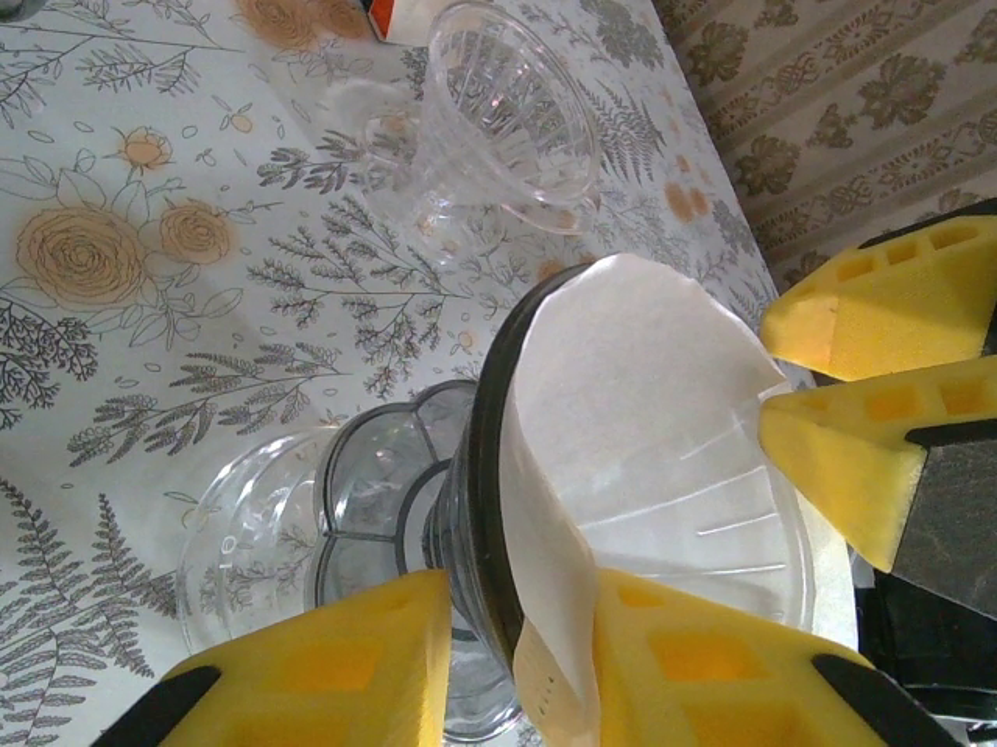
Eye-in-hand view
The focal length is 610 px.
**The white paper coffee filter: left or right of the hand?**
Right.

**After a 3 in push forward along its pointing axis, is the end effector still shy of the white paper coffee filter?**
No.

